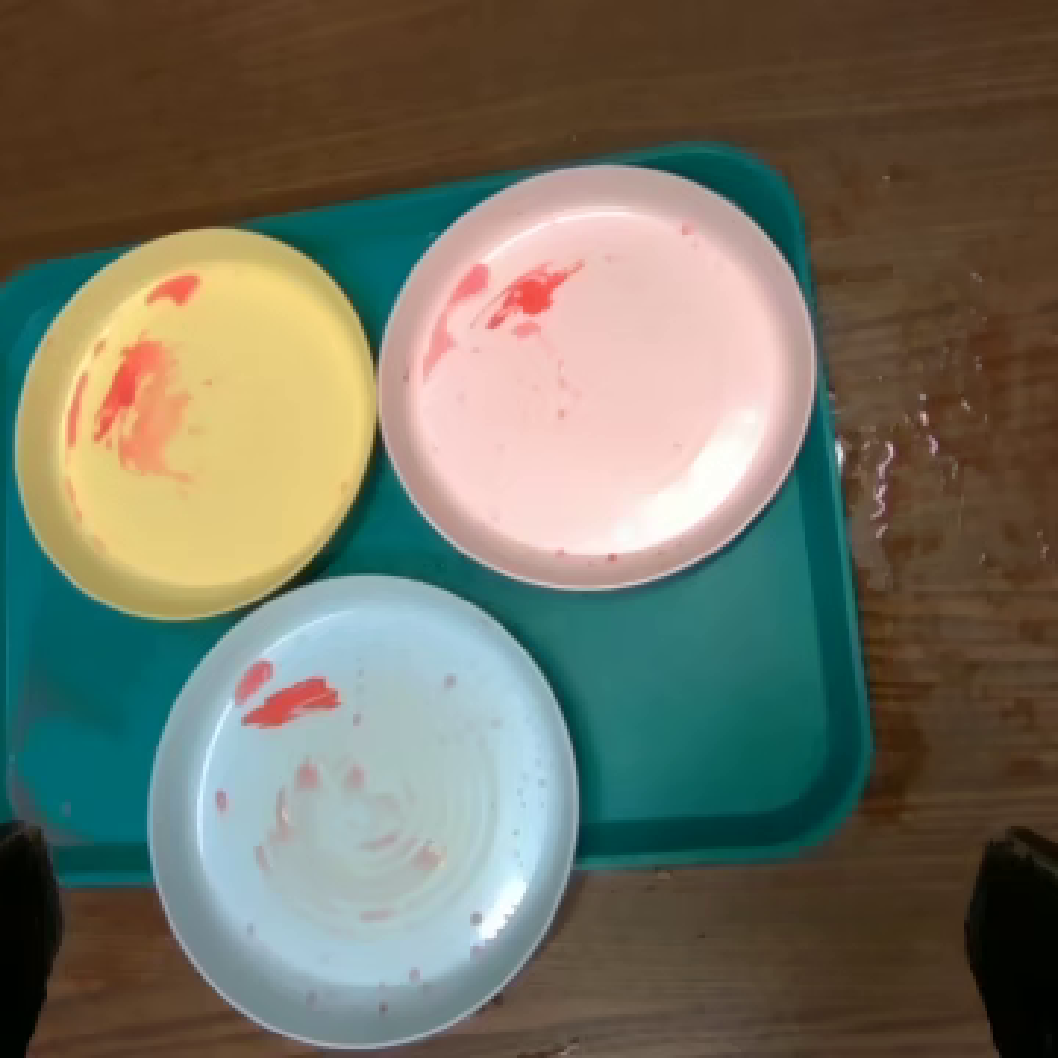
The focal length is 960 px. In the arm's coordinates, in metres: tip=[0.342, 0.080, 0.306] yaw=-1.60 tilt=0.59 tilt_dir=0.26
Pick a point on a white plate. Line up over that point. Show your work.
White plate: pixel (362, 792)
Going straight down, the gripper lands at: (656, 710)
Error right in the picture ~ -0.124 m
Error up in the picture ~ -0.037 m
Picture right, in the arm's axes = (cos(yaw), sin(yaw)) = (cos(-1.60), sin(-1.60)) = (-0.029, -1.000)
Picture up, in the arm's axes = (-sin(yaw), cos(yaw)) = (1.000, -0.029)
Move = error right * picture right + error up * picture up = -0.124 * (-0.029, -1.000) + (-0.037) * (1.000, -0.029) = (-0.033, 0.125) m
Target = tip + move = (0.342, 0.080) + (-0.033, 0.125) = (0.309, 0.205) m
Length of the move = sqrt((-0.033)**2 + 0.125**2) = 0.129 m
Lined up already (within 0.02 m)? 0.129 >= 0.02, so no
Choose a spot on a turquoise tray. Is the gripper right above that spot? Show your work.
Turquoise tray: pixel (703, 665)
Going straight down, the gripper lands at: (656, 710)
Error right in the picture ~ 0.020 m
Error up in the picture ~ 0.019 m
Picture right, in the arm's axes = (cos(yaw), sin(yaw)) = (cos(-1.60), sin(-1.60)) = (-0.029, -1.000)
Picture up, in the arm's axes = (-sin(yaw), cos(yaw)) = (1.000, -0.029)
Move = error right * picture right + error up * picture up = 0.020 * (-0.029, -1.000) + 0.019 * (1.000, -0.029) = (0.018, -0.021) m
Target = tip + move = (0.342, 0.080) + (0.018, -0.021) = (0.360, 0.059) m
Length of the move = sqrt(0.018**2 + (-0.021)**2) = 0.028 m
Lined up (within 0.02 m)? 0.028 >= 0.02, so no
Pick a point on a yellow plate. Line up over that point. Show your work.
Yellow plate: pixel (195, 424)
Going straight down, the gripper lands at: (656, 710)
Error right in the picture ~ -0.217 m
Error up in the picture ~ 0.131 m
Picture right, in the arm's axes = (cos(yaw), sin(yaw)) = (cos(-1.60), sin(-1.60)) = (-0.029, -1.000)
Picture up, in the arm's axes = (-sin(yaw), cos(yaw)) = (1.000, -0.029)
Move = error right * picture right + error up * picture up = -0.217 * (-0.029, -1.000) + 0.131 * (1.000, -0.029) = (0.137, 0.213) m
Target = tip + move = (0.342, 0.080) + (0.137, 0.213) = (0.479, 0.293) m
Length of the move = sqrt(0.137**2 + 0.213**2) = 0.253 m
Lined up already (within 0.02 m)? 0.253 >= 0.02, so no
